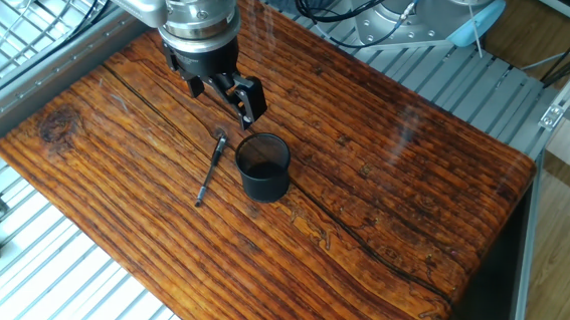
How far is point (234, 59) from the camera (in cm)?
53.9
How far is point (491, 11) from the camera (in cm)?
83.9
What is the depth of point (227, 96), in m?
0.57
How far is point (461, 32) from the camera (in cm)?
86.7
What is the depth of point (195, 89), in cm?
64.6
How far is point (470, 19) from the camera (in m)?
0.85
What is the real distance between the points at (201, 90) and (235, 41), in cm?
15.5
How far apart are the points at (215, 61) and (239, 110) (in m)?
0.09
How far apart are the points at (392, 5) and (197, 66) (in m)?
0.59
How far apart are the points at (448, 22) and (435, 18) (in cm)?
3.1
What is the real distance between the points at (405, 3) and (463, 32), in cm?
14.6
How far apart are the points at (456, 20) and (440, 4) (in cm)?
4.2
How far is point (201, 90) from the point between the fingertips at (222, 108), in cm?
4.4
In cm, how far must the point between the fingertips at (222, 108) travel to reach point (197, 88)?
4.6
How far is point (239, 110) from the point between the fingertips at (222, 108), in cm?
7.3
